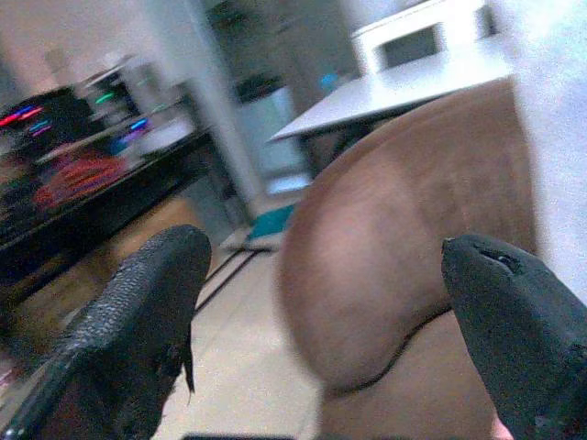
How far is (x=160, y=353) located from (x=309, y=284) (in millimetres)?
527

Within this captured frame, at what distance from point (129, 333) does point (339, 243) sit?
569 mm

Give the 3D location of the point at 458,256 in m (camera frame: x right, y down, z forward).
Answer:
(0.039, 0.009, 0.092)

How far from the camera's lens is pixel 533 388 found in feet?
0.215

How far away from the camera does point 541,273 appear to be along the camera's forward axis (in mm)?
71

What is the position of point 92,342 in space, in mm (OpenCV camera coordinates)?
(-32, 19, 57)

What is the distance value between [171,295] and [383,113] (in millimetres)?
866

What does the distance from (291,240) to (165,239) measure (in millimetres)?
560

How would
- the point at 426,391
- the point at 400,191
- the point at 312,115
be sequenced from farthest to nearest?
the point at 312,115 → the point at 400,191 → the point at 426,391

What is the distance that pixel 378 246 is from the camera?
25.47 inches

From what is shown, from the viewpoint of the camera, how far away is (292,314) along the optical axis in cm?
59.4

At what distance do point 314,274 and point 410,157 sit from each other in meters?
0.285

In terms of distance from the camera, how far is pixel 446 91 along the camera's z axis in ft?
2.609

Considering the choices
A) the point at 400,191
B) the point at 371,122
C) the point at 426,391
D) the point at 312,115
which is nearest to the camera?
the point at 426,391

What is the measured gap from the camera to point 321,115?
3.520 feet

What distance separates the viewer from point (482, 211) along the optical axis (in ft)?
2.127

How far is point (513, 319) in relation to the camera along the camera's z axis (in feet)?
0.233

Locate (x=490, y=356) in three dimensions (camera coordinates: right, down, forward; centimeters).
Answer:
(4.2, 3.0, 8.0)

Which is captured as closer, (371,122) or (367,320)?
(367,320)

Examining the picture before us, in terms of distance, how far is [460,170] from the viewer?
656 millimetres

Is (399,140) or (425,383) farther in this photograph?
(399,140)

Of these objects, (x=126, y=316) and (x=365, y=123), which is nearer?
(x=126, y=316)

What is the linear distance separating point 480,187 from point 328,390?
0.445m
